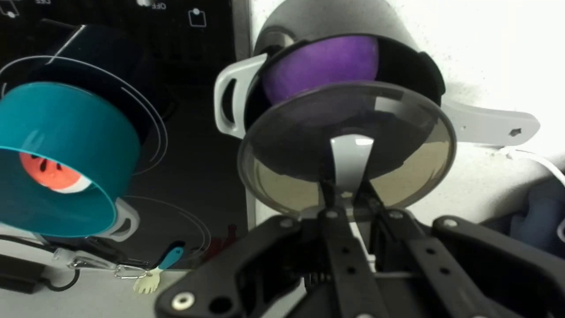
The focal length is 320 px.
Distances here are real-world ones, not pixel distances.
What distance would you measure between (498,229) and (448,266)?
0.381m

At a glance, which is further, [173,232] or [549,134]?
[173,232]

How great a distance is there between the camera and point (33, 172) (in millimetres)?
280

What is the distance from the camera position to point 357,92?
0.131 meters

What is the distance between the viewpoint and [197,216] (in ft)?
1.362

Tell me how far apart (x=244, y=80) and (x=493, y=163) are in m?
0.293

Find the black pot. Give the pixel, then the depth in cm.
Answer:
(335, 18), 16.5 cm

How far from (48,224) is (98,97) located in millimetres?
126

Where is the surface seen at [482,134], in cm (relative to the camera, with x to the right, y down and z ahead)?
(12.9, -1.6, 20.9)

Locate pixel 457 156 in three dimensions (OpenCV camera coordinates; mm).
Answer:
(177, -4, 330)

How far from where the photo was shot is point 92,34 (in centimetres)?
23.0

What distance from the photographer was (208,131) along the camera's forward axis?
0.995 feet

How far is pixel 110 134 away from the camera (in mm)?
253

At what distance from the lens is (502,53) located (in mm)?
245

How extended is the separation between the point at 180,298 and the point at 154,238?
41.5cm

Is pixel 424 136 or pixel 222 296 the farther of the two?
pixel 424 136

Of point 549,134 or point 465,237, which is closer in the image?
point 465,237

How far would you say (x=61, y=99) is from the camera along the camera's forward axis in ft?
0.780
